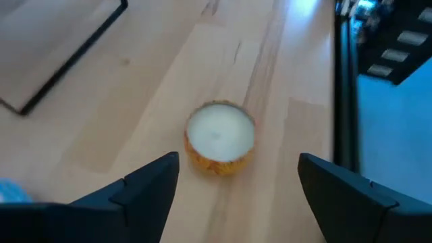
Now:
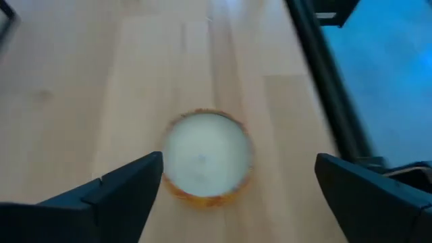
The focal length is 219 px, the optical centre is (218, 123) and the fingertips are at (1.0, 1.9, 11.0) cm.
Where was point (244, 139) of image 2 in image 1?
[253, 132]
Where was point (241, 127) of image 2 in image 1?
[254, 123]
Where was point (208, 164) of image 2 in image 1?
[219, 140]
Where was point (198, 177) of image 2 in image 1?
[209, 146]
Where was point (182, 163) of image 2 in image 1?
[201, 133]
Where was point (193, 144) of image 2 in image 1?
[214, 123]
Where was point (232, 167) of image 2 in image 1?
[235, 147]
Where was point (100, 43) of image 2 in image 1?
[175, 37]
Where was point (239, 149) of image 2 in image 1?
[246, 137]
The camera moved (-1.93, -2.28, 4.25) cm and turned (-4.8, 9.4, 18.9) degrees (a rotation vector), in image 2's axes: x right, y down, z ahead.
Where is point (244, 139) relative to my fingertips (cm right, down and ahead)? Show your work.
Match in image 1: (253, 132)
Lens distortion: small
Corrected for the turn = (253, 132) rotated by (4.8, -9.4, -18.9) degrees = (215, 108)
Disparity in y = 108 - 139 = -31 px
Pixels from centre = 108 - 123 = -15 px
Depth = (focal length * move down - pixels from centre * move ahead) / disparity = (219 * (-2.28) - (-15) * 4.25) / (-31) = (-499.32 - (-63.75)) / (-31) = -435.57 / (-31) = 14.1 cm
Right of the camera = (x - centre x) * depth / focal length = (244 - 218) * 14.1 / 219 = 1.7 cm
Down from the camera = (y - centre y) * depth / focal length = (139 - 123) * 14.1 / 219 = 1.0 cm
From the fingertips = (right, down, depth) - fingertips = (1.7, 1.0, 14.1) - (1.0, 1.9, 11.0) = (0.7, -0.9, 3.1) cm
Between the fingers? no
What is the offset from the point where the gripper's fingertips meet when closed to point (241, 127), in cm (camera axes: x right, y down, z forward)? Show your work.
Match in image 1: (254, 123)
Lens distortion: small
Corrected for the turn = (254, 123) rotated by (4.8, -9.4, -18.9) degrees = (214, 99)
Disparity in y = 99 - 127 = -28 px
Pixels from centre = 99 - 123 = -24 px
Depth = (focal length * move down - pixels from centre * move ahead) / disparity = (219 * (-2.28) - (-24) * 4.25) / (-28) = (-499.32 - (-102)) / (-28) = -397.32 / (-28) = 14.2 cm
Right of the camera = (x - centre x) * depth / focal length = (241 - 218) * 14.2 / 219 = 1.5 cm
Down from the camera = (y - centre y) * depth / focal length = (127 - 123) * 14.2 / 219 = 0.3 cm
From the fingertips = (right, down, depth) - fingertips = (1.5, 0.3, 14.2) - (1.0, 1.9, 11.0) = (0.5, -1.6, 3.2) cm
Between the fingers? no
